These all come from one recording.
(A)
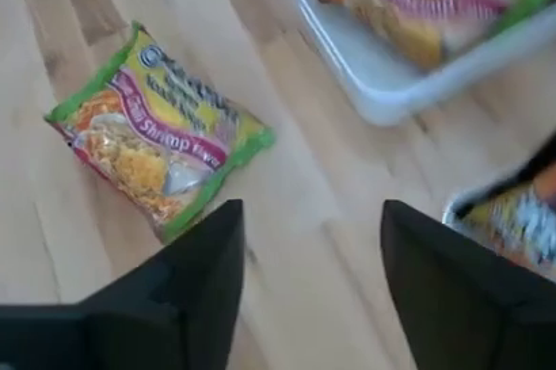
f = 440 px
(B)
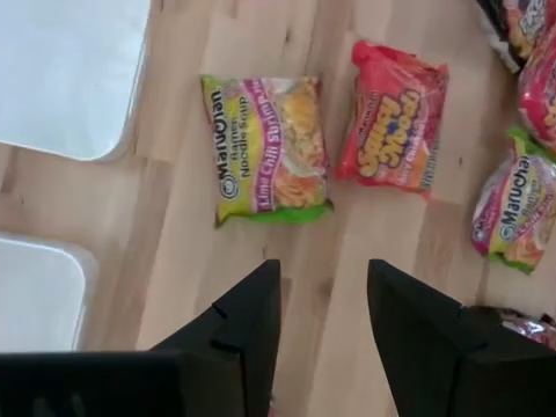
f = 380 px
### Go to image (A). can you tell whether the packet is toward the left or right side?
left

